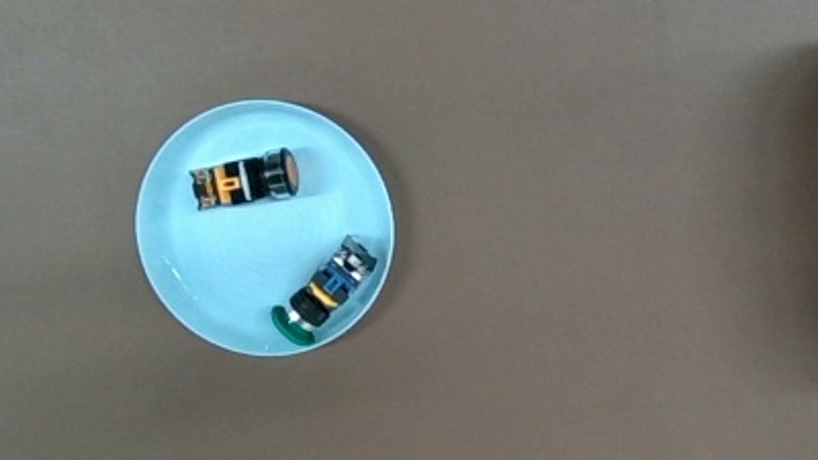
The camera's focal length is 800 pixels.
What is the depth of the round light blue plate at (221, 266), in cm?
58.3
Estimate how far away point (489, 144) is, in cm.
57.0
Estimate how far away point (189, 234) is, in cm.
58.6
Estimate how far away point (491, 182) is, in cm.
57.4
